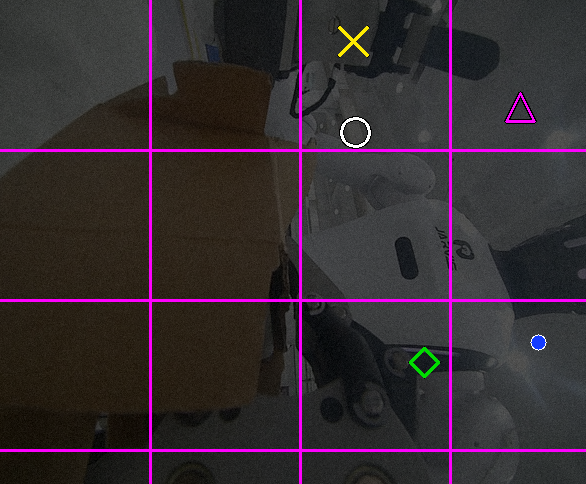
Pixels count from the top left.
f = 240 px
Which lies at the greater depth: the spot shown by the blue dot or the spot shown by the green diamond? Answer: The spot shown by the blue dot
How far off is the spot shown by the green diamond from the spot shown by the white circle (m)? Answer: 6.26 meters
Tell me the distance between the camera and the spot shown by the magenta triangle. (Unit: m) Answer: 3.13 meters
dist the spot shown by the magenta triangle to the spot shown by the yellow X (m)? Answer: 4.66 meters
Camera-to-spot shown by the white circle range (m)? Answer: 5.78 meters
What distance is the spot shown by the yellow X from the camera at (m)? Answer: 0.14 meters
